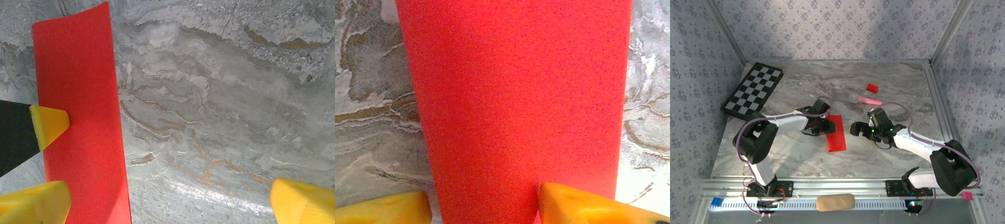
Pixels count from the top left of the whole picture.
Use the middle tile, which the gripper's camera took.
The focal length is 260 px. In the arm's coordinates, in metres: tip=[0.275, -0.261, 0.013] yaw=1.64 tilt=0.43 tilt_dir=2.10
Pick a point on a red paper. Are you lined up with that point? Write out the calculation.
Red paper: at (522, 74)
Where the gripper would land: (477, 197)
Error right in the image ≈ 0.015 m
Error up in the image ≈ 0.045 m
Image right, in the arm's axes = (cos(yaw), sin(yaw)) = (cos(1.64), sin(1.64)) = (-0.069, 0.998)
Image up, in the arm's axes = (-sin(yaw), cos(yaw)) = (-0.998, -0.069)
Move = error right · image right + error up · image up = 0.015 · (-0.069, 0.998) + 0.045 · (-0.998, -0.069) = (-0.046, 0.012) m
New position = tip + move = (0.275, -0.261) + (-0.046, 0.012) = (0.229, -0.249) m
Distance to move = √((-0.046)² + 0.012²) = 0.048 m
Lined up (within 0.02 m)? 0.048 ≥ 0.02, so no
